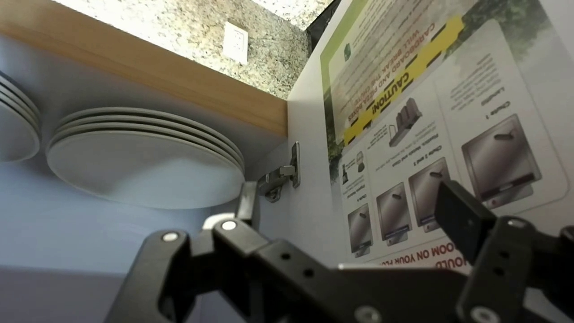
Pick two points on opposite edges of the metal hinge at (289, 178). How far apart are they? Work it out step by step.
Real size ≈ 3.9 cm
Endpoints: (278, 167), (297, 187)
Size in pixels = √((297 - 278)² + (187 - 167)²) = 28 px
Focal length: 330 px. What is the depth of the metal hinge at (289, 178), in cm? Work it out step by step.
Distance from the camera = focal length · real size / size in pixels = 330 · 3.9 / 28 = 46.0 cm
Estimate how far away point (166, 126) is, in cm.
39.9
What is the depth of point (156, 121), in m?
0.39
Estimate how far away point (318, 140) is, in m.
0.40
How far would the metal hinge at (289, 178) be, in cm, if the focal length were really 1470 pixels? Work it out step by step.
Distance from the camera = focal length · real size / size in pixels = 1470 · 3.9 / 28 = 204.8 cm
